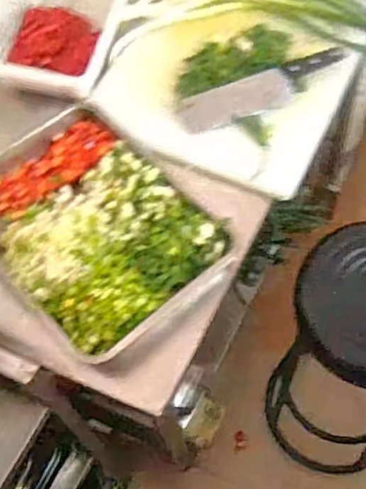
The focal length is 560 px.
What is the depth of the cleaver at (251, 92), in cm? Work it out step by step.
Opposite edges: (178, 116), (344, 57)
Actual span: about 30.3 cm
Span in the image = sqrt((344 - 178)^2 + (116 - 57)^2) = 176 px
Depth = focal length * actual span / span in the image = 560 * 30.3 / 176 = 96.4 cm
